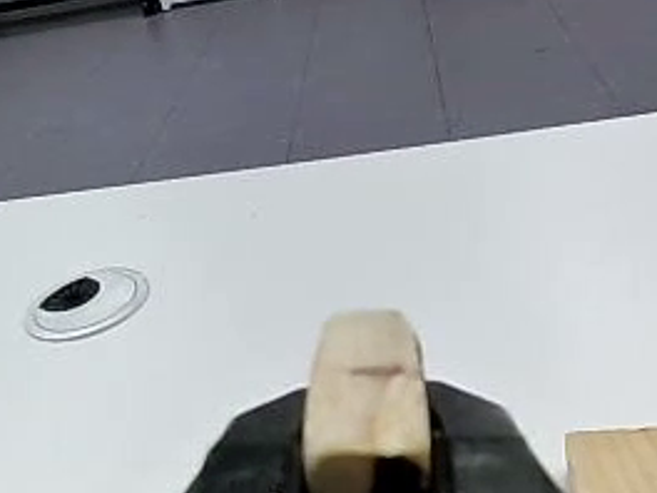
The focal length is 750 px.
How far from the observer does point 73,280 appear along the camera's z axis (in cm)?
35.0

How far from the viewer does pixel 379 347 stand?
86 mm

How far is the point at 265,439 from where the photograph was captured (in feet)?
0.238

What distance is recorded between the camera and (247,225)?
1.173 feet

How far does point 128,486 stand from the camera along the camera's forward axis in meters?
0.237

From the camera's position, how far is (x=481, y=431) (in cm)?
7.2

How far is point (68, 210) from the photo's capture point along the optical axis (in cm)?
41.0

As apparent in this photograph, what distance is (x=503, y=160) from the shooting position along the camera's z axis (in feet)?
1.167

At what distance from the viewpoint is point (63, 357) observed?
0.997 feet
